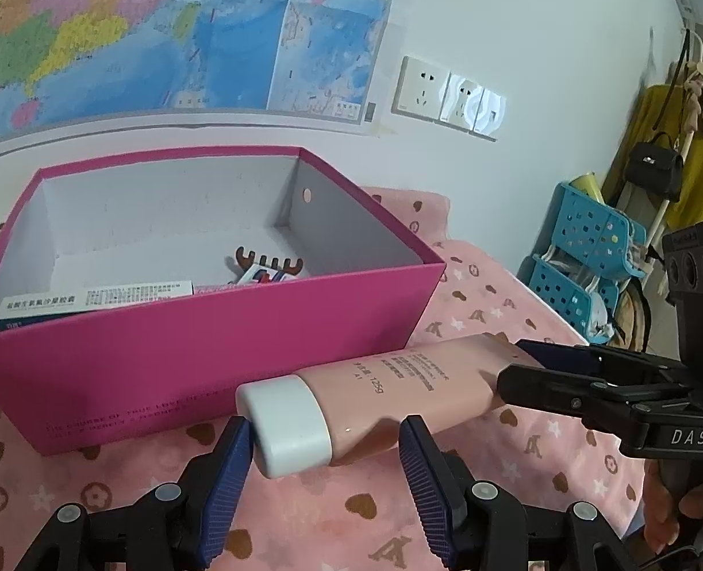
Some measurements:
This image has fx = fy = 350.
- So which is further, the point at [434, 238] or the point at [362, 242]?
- It would be the point at [434, 238].
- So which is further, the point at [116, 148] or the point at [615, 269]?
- It would be the point at [615, 269].
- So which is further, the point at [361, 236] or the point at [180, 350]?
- It would be the point at [361, 236].
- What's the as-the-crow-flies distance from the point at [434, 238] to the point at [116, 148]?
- My estimate is 47.6 centimetres.
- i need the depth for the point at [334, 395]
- I'd estimate 12.0 centimetres.
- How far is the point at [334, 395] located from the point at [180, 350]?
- ~9.0 centimetres
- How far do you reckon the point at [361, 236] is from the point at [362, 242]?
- Roughly 0.5 centimetres in a straight line.
